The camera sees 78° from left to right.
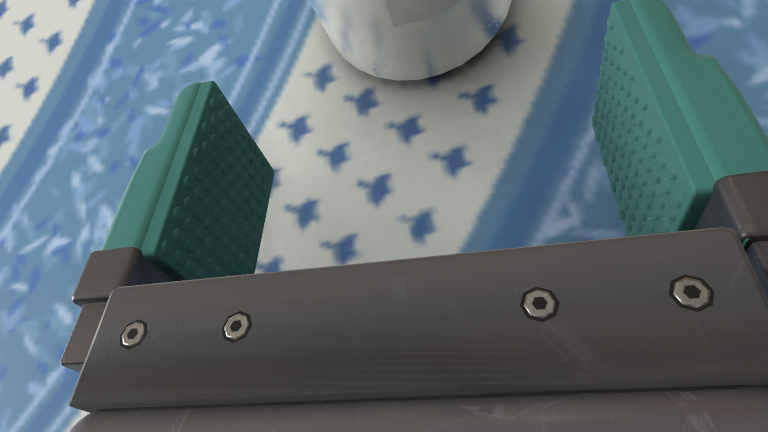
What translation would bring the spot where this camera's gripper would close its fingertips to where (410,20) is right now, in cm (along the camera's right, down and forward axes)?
(0.1, -2.7, 1.1)

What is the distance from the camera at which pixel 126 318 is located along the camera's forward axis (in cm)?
7.6

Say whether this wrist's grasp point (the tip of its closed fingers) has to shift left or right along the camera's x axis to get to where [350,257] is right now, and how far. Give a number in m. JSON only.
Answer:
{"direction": "left", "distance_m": 0.019}

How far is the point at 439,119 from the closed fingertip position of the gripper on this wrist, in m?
0.04

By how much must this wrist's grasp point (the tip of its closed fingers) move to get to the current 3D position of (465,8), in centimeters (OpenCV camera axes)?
(1.7, -3.2, 1.5)

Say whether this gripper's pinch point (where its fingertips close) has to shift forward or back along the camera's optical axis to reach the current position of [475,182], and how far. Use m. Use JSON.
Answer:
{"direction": "forward", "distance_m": 0.034}

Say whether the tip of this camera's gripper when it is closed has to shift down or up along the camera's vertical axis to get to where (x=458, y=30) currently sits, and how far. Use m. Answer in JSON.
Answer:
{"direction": "up", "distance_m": 0.028}

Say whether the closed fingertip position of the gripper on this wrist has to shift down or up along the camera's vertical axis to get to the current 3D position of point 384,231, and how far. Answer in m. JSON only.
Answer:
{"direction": "down", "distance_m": 0.036}

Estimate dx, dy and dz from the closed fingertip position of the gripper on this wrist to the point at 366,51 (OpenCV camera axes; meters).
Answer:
(-0.013, -0.025, 0.032)

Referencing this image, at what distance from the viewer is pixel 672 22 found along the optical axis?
94 millimetres

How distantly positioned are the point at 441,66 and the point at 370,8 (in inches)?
1.53

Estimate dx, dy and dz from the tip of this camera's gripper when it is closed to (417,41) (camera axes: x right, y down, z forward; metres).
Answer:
(0.003, -0.024, 0.022)

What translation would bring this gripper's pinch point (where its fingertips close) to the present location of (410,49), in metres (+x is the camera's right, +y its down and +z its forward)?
(0.001, -0.023, 0.026)

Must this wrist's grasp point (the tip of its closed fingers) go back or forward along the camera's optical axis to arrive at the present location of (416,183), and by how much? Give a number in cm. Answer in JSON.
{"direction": "forward", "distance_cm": 3.9}

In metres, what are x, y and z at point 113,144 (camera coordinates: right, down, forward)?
(-0.115, -0.030, 0.202)

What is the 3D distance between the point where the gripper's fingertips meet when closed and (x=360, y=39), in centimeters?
3.9

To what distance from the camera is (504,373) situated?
5.8 centimetres

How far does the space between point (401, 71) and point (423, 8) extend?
33 mm

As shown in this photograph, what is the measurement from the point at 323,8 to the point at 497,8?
0.187 feet

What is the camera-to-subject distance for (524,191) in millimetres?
157
